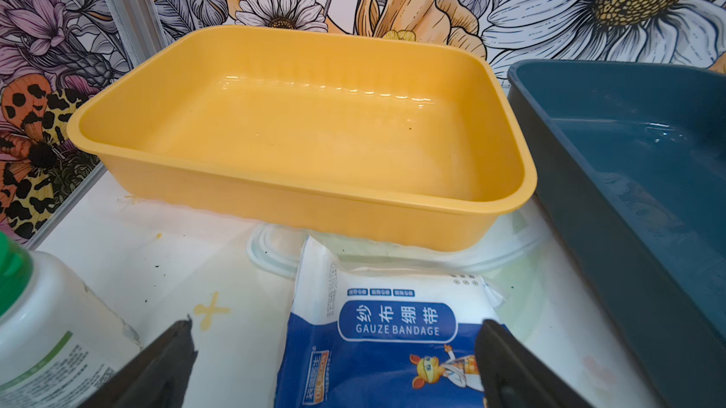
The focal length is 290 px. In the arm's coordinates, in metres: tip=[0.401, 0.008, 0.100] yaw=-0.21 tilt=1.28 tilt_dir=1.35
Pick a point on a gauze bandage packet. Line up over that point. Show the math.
Gauze bandage packet: at (382, 353)
Going straight down, the gripper lands at: (334, 393)
Offset right in the image ≈ 0.024 m
Offset up in the image ≈ 0.015 m
Image right, in the arm's axes = (cos(yaw), sin(yaw)) = (cos(-0.21), sin(-0.21)) = (0.978, -0.208)
Image up, in the arm's axes = (-sin(yaw), cos(yaw)) = (0.208, 0.978)
Move = offset right × image right + offset up × image up = 0.024 × (0.978, -0.208) + 0.015 × (0.208, 0.978) = (0.027, 0.010) m
Goal = tip + move = (0.401, 0.008) + (0.027, 0.010) = (0.428, 0.018) m
Length of the move = √(0.027² + 0.010²) = 0.029 m
Lined up before the move (within 0.02 m)? 0.029 ≥ 0.02, so no
